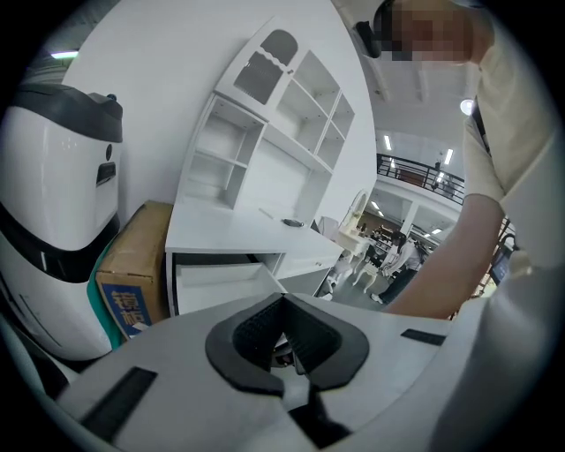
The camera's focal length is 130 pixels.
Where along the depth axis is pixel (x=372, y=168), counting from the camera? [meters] 2.118 meters.
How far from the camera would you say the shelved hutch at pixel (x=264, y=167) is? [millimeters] 942 millimeters.
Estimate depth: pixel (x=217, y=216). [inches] 21.5 inches.
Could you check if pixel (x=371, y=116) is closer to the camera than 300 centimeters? Yes.
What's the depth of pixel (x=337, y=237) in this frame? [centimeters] 199.2 centimeters.
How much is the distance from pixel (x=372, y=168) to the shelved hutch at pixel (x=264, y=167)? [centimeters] 229.3 centimeters.
